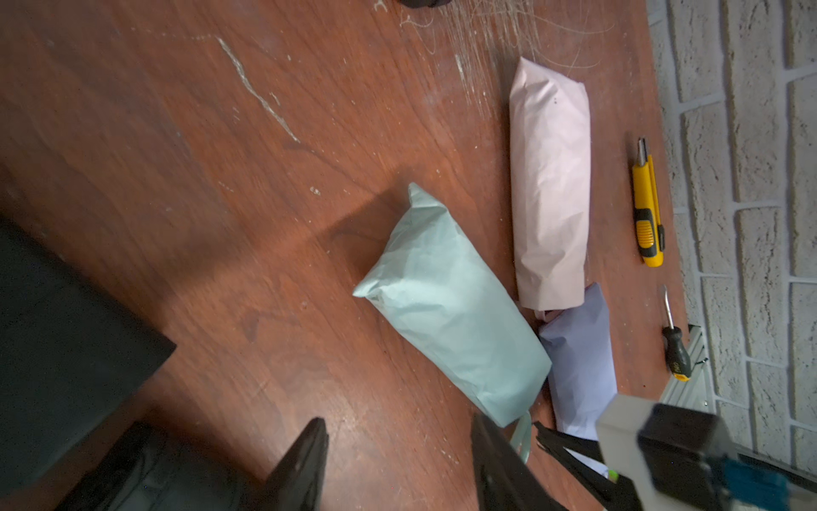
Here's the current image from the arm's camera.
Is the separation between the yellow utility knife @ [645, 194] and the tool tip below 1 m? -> Yes.
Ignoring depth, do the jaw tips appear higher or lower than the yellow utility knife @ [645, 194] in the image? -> Lower.
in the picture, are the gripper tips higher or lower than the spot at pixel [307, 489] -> Higher.
